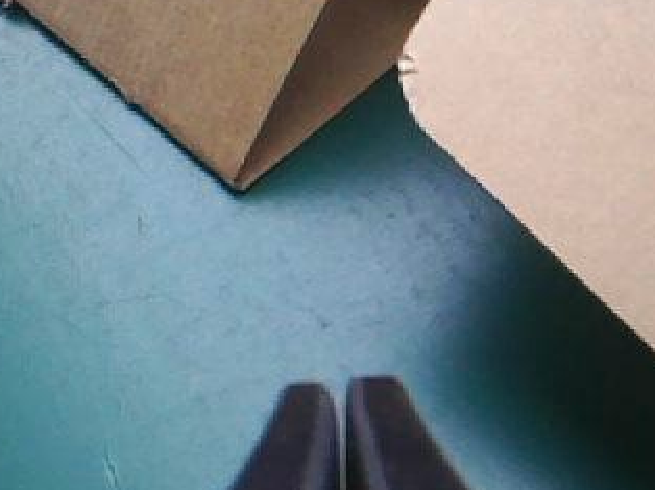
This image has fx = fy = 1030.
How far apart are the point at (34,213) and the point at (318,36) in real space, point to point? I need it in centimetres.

10.1 centimeters.

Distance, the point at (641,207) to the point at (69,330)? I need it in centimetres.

15.7 centimeters.

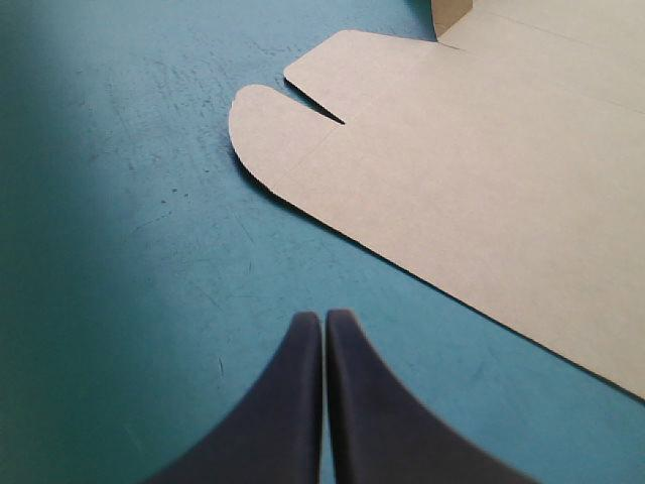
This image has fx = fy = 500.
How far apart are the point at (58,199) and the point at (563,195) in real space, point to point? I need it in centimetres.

37.6 centimeters.

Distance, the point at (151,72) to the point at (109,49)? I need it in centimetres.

6.5 centimeters.

